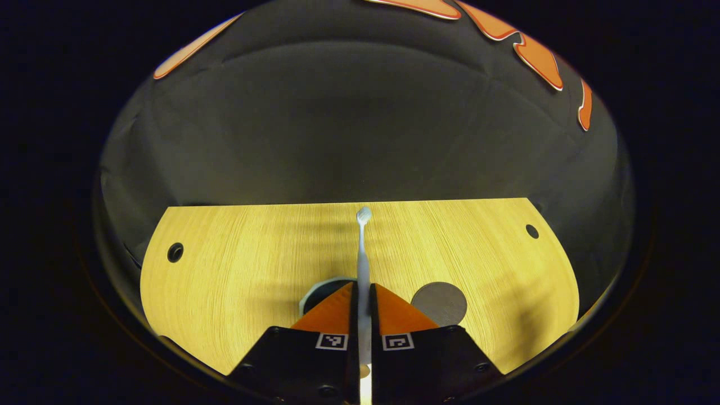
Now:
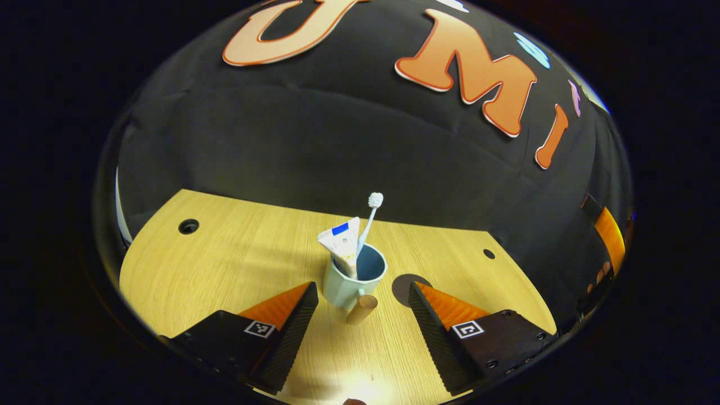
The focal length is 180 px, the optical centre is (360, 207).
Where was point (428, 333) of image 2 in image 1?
on the gripper
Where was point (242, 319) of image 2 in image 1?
on the gripper
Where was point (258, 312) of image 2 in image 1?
on the gripper
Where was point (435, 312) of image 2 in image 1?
on the gripper
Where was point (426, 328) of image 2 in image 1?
on the gripper
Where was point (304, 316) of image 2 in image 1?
on the gripper
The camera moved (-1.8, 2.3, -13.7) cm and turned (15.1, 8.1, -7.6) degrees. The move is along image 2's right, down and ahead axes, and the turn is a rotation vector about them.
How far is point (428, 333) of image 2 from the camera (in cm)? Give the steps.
Match in image 1: it moves with the camera, so can't triangulate
Depth ~ 8.2 cm
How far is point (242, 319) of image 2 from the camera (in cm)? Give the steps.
Match in image 1: it moves with the camera, so can't triangulate
Depth ~ 6.5 cm
